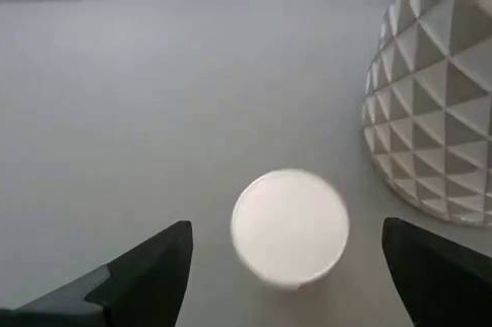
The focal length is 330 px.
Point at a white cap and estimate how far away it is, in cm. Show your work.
Pixel: (289, 216)
Edge pixels: (248, 186), (330, 267)
Size in the image = √((330 − 248)² + (267 − 186)²) = 115 px
Physical size ≈ 4.7 cm
Depth = focal length × physical size / size in the image = 330 × 4.7 / 115 = 13.5 cm
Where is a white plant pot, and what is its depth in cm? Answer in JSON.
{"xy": [476, 110], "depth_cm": 10.1}
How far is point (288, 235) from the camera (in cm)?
13.2
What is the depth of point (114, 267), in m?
0.074
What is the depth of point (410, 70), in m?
0.118
